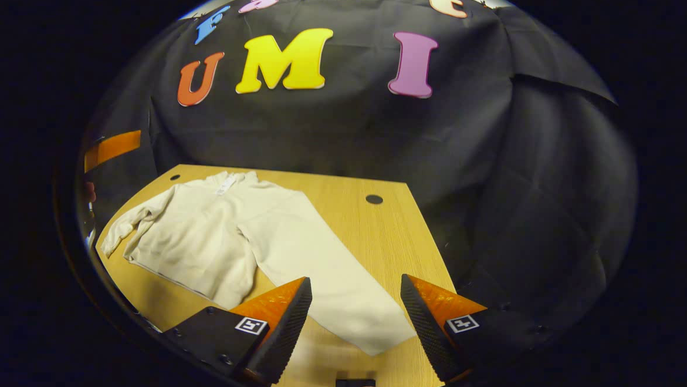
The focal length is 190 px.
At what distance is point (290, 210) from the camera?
487 mm

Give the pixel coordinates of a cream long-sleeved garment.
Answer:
(198, 236)

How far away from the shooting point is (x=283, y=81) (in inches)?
21.74

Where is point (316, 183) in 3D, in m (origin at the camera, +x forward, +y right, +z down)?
(0.672, -0.098, -0.041)

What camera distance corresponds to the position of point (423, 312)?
0.078 meters

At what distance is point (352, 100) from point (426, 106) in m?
0.270

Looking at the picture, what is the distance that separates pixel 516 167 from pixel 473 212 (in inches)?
12.50

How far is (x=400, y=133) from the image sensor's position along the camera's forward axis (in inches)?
25.00

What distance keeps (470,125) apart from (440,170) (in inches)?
9.96

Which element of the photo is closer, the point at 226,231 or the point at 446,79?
the point at 226,231

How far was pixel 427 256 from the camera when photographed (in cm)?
38.1

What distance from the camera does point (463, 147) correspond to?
2.073 ft

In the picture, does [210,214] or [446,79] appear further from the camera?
[446,79]

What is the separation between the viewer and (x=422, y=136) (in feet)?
2.078

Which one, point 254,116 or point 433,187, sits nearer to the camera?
point 254,116

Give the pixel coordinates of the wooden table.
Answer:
(391,242)

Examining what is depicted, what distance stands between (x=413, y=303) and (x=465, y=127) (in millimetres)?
755

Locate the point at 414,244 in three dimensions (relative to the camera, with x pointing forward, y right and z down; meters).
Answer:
(0.418, 0.171, 0.141)

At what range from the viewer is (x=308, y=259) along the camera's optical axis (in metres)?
0.350
